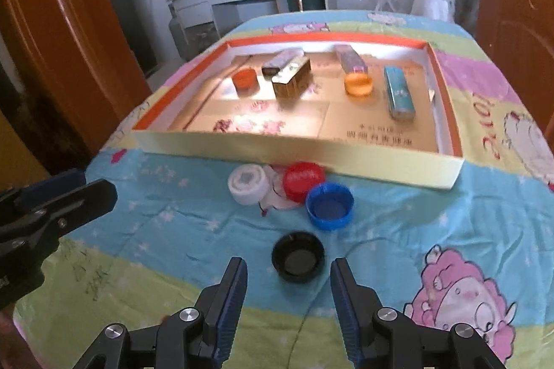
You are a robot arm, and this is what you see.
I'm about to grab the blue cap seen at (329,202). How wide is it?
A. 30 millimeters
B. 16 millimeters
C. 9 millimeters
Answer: A. 30 millimeters
